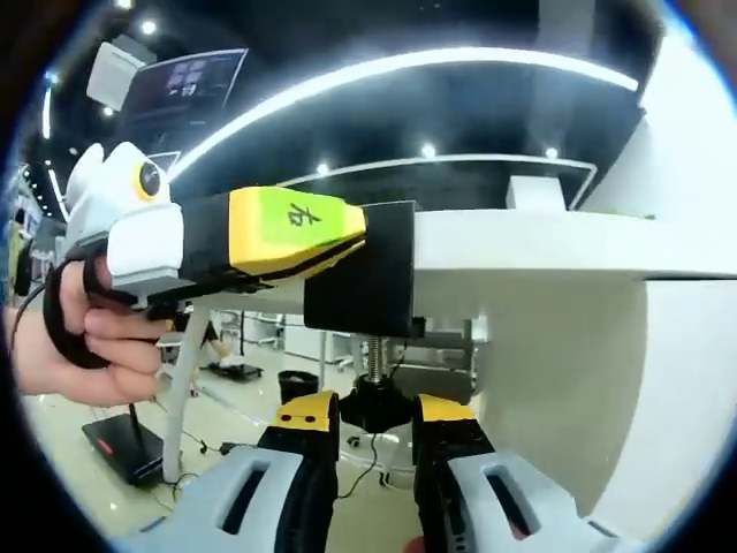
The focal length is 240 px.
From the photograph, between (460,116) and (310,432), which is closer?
(310,432)

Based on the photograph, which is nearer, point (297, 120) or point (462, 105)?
point (462, 105)

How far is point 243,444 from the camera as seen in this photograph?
81.7 cm

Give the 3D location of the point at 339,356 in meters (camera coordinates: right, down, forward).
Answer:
(-0.535, 1.037, 3.049)

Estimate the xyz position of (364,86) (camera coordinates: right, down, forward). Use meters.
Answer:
(-0.167, -2.060, 2.035)

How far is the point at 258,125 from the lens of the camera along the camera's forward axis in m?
2.502

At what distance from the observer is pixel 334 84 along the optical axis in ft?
5.343

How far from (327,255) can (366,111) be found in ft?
9.920

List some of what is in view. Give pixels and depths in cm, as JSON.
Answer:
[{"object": "black knob", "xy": [375, 404], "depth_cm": 9.9}, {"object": "clamp", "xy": [359, 271], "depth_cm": 9.6}, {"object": "counter", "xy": [553, 248], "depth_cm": 7.4}]

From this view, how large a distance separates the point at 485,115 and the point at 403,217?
10.018 ft

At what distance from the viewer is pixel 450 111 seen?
88.43 inches

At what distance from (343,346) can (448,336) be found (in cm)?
210.8

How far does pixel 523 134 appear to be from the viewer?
227.5 centimetres

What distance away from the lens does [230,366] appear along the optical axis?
171.0 centimetres

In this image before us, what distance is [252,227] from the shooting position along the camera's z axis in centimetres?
6.5

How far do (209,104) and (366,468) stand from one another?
375.5 cm

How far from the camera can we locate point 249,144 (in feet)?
9.327
